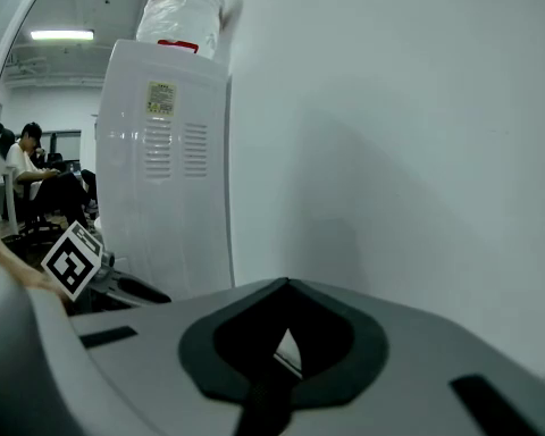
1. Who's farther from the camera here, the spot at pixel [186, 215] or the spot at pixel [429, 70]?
the spot at pixel [186, 215]
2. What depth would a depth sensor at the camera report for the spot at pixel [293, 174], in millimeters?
250 mm
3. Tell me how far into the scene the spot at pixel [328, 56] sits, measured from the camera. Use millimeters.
165 mm
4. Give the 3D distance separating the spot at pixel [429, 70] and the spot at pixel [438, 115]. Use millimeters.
50 mm
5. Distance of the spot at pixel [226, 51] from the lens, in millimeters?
346 mm
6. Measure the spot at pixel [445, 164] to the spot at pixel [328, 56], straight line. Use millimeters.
202 mm
